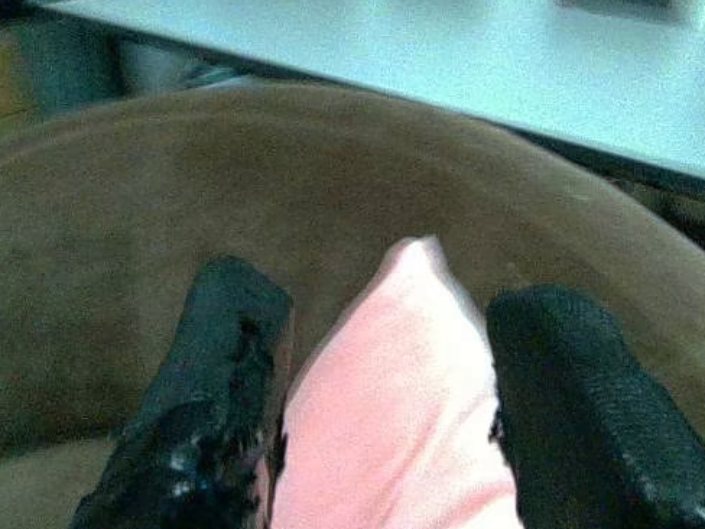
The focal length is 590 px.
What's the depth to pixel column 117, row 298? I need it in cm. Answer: 54.0 cm.
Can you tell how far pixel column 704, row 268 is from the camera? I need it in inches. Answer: 14.4 in.
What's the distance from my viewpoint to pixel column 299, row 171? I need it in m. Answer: 0.474 m.
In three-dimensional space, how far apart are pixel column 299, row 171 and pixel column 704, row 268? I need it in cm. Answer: 29.2 cm.
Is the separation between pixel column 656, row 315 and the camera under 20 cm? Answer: No.
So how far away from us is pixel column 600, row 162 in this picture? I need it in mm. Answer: 478 mm.
